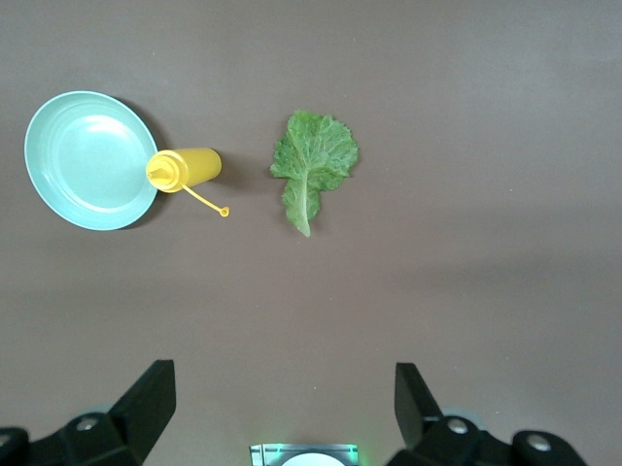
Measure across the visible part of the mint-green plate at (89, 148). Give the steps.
Physical span ≈ 19.9 cm
Edges: (90, 91), (90, 228)
Span in pixels = 228 − 91 = 137 px
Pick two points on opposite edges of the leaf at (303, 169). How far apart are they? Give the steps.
Physical span ≈ 13.6 cm
Edges: (283, 201), (337, 120)
Span in pixels = √((337 − 283)² + (201 − 120)²) = 97 px
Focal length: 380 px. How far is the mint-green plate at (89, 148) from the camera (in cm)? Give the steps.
Depth = focal length × physical span ÷ span in pixels = 380 × 19.9 ÷ 137 = 55.2 cm
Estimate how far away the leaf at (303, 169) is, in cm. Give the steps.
Depth = focal length × physical span ÷ span in pixels = 380 × 13.6 ÷ 97 = 53.3 cm
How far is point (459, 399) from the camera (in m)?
0.632
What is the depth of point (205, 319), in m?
0.622
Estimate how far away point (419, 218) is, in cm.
55.7
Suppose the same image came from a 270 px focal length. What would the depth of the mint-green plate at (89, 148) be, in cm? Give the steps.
Depth = focal length × physical span ÷ span in pixels = 270 × 19.9 ÷ 137 = 39.2 cm
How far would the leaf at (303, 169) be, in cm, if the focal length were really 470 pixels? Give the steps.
Depth = focal length × physical span ÷ span in pixels = 470 × 13.6 ÷ 97 = 65.9 cm
